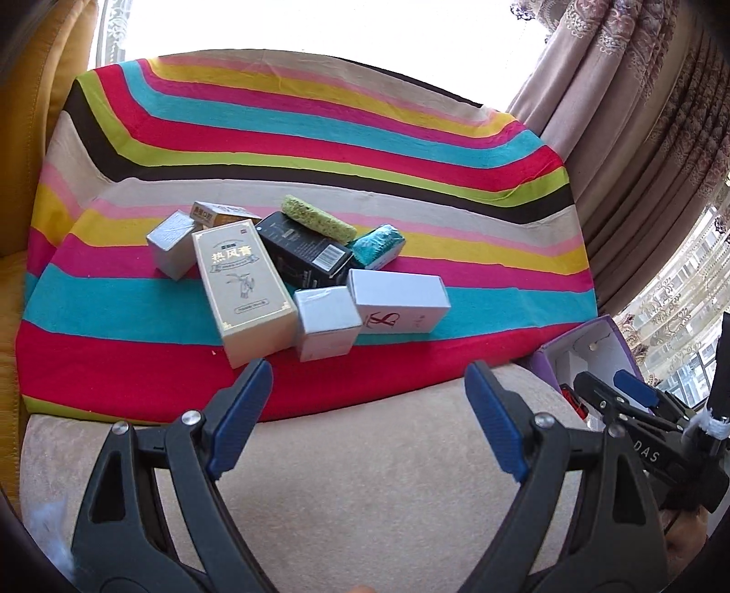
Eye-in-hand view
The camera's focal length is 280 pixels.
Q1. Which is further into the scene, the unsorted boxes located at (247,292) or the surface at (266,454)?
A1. unsorted boxes located at (247,292)

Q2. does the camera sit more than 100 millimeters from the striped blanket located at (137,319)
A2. Yes.

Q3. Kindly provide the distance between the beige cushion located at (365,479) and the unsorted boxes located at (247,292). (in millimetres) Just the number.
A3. 128

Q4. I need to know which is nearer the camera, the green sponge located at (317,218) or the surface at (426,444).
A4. surface at (426,444)

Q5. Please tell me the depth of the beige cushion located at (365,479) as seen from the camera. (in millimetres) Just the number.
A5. 107

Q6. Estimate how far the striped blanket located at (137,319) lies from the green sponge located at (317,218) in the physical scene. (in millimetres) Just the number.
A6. 178

